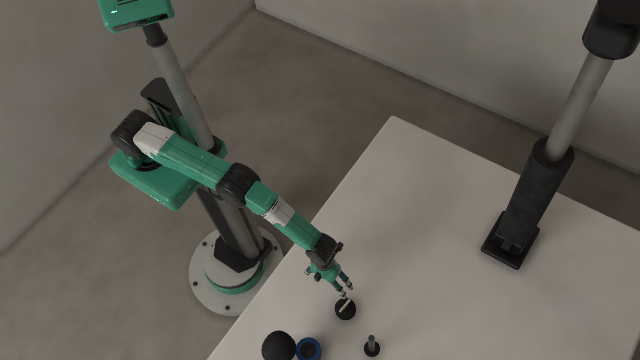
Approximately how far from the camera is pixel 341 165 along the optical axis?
301.0cm

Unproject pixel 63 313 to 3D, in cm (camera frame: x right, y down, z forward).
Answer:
(-128.3, 66.8, 271.0)

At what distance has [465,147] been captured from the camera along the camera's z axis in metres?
2.996

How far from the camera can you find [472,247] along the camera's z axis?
1.864 meters

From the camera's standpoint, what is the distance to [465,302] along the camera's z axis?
176.9 cm

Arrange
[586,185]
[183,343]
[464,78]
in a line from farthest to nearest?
[464,78] → [586,185] → [183,343]

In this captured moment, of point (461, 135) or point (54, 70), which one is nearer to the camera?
point (54, 70)

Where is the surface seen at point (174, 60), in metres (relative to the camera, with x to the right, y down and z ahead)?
(-0.373, -0.307, 1.390)

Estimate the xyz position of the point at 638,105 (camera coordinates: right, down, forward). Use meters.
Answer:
(1.462, -0.342, 2.488)

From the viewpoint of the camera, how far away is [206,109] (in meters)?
3.307

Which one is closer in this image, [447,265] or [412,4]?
[447,265]

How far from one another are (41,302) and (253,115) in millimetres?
1515

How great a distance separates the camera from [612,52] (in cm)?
99.5

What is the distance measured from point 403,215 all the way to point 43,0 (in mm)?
1884

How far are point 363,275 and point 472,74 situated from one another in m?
1.598

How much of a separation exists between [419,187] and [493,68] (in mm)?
1174

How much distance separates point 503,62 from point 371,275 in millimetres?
1517

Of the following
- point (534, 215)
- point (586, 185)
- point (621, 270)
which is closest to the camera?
point (534, 215)

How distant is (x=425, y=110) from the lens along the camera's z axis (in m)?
3.152

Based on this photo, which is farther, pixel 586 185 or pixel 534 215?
pixel 586 185

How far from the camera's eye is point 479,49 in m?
2.803

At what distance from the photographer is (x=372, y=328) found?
1.753 meters

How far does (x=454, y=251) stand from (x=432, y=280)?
133 mm
